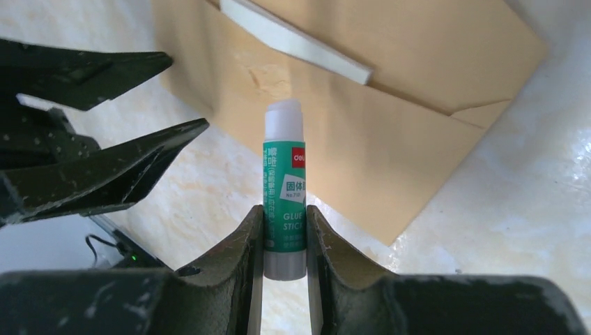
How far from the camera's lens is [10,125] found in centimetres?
15.9

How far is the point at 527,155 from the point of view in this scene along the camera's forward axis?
0.392 feet

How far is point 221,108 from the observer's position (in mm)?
219

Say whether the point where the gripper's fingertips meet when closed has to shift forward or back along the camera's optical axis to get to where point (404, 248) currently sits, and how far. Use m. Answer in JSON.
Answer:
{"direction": "forward", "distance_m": 0.033}

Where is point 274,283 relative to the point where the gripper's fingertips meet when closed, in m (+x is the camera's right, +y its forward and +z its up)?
(-0.018, 0.164, -0.097)

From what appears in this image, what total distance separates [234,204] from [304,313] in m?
0.13

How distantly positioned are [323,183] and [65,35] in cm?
32.2

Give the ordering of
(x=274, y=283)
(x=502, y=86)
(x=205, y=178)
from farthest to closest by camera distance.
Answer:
(x=274, y=283) → (x=205, y=178) → (x=502, y=86)

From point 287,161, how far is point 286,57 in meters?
0.07

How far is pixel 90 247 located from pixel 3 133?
27.30 inches

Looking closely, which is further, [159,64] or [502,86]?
[159,64]

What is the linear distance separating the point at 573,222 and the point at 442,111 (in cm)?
6.9

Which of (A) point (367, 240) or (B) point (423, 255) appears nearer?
(B) point (423, 255)

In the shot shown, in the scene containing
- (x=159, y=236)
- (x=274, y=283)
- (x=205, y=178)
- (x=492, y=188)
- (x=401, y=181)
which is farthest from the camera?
(x=159, y=236)

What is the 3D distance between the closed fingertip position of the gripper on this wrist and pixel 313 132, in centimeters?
5.4

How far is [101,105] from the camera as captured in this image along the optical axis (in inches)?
13.69

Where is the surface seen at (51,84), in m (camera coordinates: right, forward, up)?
(-0.147, 0.179, 0.051)

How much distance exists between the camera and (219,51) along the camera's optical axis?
0.19m

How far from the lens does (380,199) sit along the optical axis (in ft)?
0.57

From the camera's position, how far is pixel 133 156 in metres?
0.18

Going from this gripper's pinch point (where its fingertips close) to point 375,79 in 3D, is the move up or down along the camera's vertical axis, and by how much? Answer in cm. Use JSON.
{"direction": "up", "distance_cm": 6.2}

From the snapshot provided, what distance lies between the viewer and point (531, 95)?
10.9 cm

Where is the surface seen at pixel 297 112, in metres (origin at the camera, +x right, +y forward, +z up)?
(0.001, 0.139, 0.026)

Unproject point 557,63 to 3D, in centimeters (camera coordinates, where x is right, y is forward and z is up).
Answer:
(8.8, 10.1, 3.6)

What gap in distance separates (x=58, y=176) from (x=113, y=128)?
0.24 meters

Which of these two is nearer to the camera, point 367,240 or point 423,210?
point 423,210

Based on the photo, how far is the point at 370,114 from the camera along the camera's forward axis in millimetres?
151
